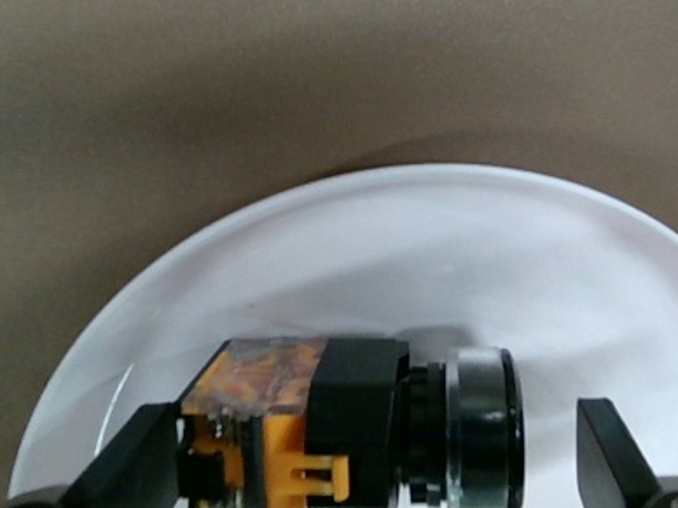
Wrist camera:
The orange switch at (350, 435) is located 4 centimetres from the end effector's fingertips.
